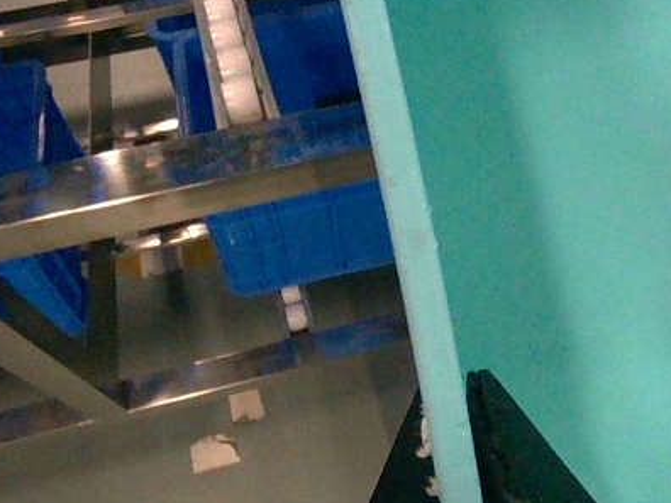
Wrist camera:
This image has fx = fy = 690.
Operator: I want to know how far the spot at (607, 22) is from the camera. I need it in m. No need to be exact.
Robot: 0.17
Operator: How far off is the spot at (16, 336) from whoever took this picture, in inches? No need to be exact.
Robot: 22
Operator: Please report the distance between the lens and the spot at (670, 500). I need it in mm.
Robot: 151
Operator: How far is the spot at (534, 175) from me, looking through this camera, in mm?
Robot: 167
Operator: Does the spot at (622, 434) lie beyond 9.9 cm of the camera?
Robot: yes
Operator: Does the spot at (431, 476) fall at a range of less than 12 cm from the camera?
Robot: yes
